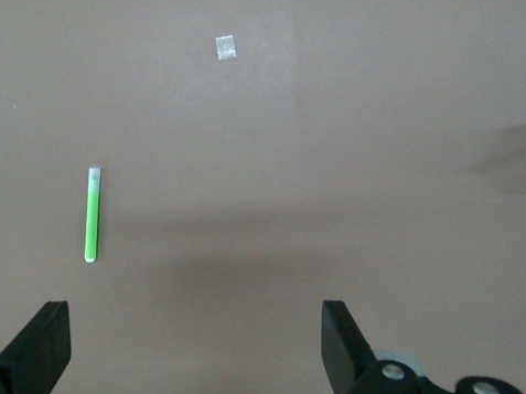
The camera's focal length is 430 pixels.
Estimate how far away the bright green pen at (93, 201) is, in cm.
60.8
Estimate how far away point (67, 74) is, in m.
0.585
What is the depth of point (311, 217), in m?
0.583
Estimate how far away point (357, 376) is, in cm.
11.1
